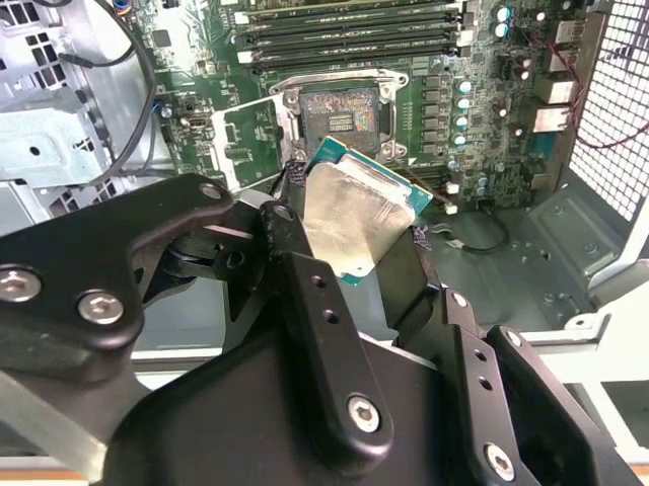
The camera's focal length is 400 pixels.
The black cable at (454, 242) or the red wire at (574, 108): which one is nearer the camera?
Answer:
The red wire is in front.
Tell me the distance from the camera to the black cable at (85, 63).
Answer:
It's 29.5 centimeters away.
